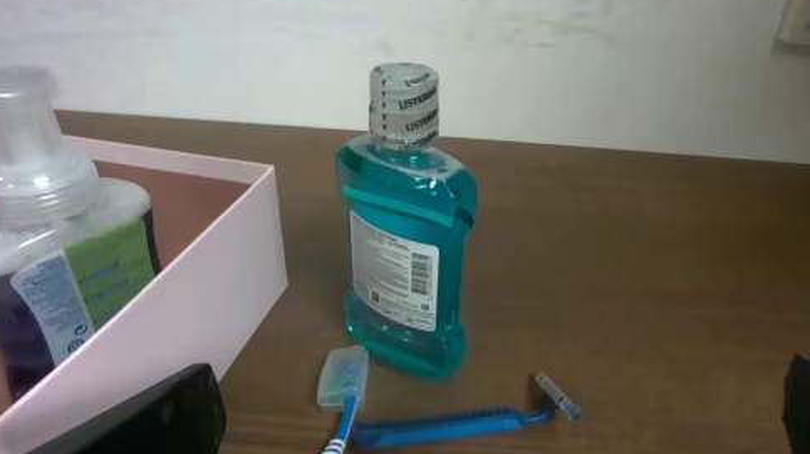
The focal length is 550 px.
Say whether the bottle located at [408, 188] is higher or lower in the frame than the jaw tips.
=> In the frame, the bottle located at [408, 188] appears higher than the jaw tips.
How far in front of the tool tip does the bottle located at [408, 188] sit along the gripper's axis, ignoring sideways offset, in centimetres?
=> 15.7 cm forward.
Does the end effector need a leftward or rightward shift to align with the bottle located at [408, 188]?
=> For the bottle located at [408, 188], it's left.
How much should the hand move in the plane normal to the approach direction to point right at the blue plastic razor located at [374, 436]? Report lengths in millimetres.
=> It's 54 mm left and 149 mm down.
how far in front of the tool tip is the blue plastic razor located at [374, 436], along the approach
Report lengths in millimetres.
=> About 122 mm along the axis.
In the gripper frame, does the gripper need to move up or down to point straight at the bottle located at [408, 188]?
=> Move down.
